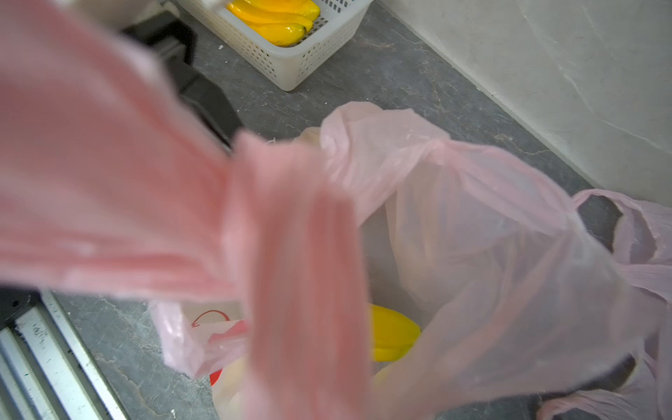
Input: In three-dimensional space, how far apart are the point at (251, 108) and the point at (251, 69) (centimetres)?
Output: ~7.6 centimetres
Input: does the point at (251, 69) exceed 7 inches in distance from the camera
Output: yep
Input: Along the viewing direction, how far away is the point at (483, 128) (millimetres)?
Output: ~423 millimetres
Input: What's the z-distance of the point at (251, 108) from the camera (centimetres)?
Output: ~38.5 centimetres
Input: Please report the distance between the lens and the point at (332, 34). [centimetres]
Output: ~32.4 centimetres
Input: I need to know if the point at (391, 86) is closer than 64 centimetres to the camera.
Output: yep
